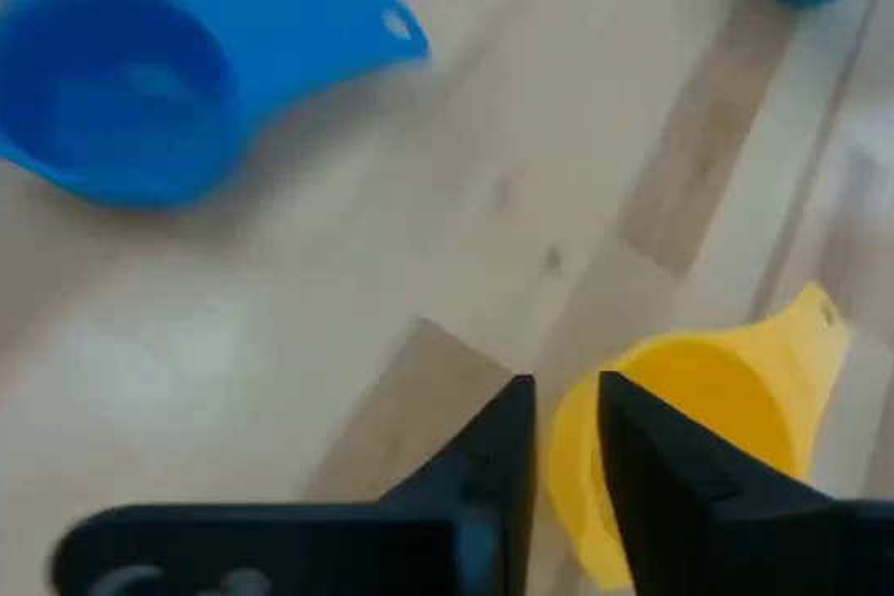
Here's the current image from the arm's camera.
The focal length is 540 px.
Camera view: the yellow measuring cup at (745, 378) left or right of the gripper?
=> Right!
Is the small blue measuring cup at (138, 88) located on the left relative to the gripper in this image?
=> Yes
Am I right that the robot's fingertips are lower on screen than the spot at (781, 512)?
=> No.
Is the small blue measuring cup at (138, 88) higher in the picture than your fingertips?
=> Yes.
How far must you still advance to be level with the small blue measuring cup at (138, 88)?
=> Something like 8.6 cm.
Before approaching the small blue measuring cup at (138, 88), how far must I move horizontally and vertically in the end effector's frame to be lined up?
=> Move 13.1 cm left and 6.2 cm up.
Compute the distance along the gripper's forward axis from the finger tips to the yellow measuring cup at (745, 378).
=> Still 6.0 cm.
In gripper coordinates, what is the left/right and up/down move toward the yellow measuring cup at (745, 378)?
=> Move 6.5 cm right and 2.8 cm down.
